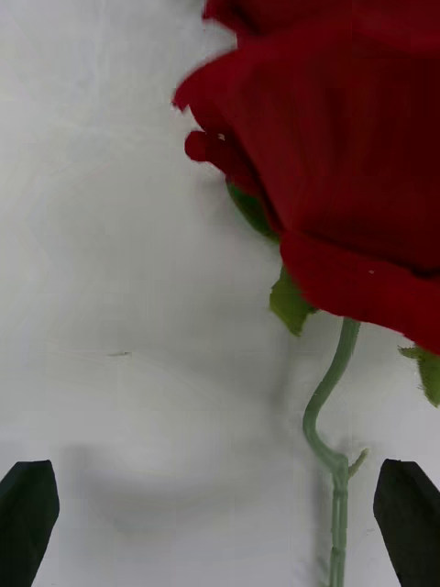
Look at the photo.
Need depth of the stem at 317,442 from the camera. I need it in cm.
around 12.7 cm
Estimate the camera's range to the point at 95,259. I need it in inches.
around 4.1 in
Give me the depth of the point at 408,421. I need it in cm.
around 12.8 cm
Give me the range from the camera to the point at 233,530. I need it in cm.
around 13.4 cm
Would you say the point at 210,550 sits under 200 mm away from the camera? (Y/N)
Y
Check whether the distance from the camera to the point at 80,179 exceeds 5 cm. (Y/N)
Y
